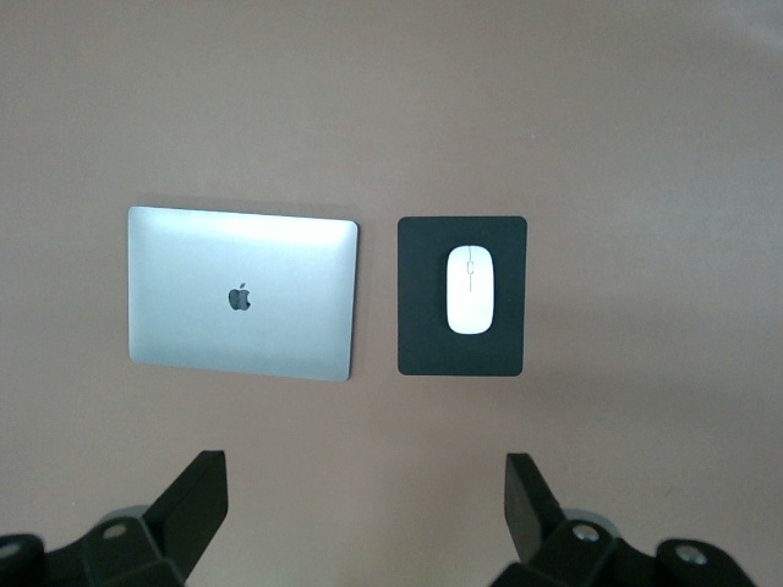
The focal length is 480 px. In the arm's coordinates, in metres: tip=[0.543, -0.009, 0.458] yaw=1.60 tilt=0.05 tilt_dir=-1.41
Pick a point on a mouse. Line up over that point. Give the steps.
Mouse: at (469, 265)
Spot straight below the gripper: (406, 312)
Error right in the image ≈ 0.080 m
Error up in the image ≈ 0.061 m
Image right, in the arm's axes = (cos(yaw), sin(yaw)) = (cos(1.60), sin(1.60)) = (-0.029, 1.000)
Image up, in the arm's axes = (-sin(yaw), cos(yaw)) = (-1.000, -0.029)
Move = error right × image right + error up × image up = 0.080 × (-0.029, 1.000) + 0.061 × (-1.000, -0.029) = (-0.063, 0.078) m
New position = tip + move = (0.543, -0.009) + (-0.063, 0.078) = (0.480, 0.069) m
Distance to move = √((-0.063)² + 0.078²) = 0.100 m
Lined up to begin with (within 0.02 m)? 0.100 ≥ 0.02, so no
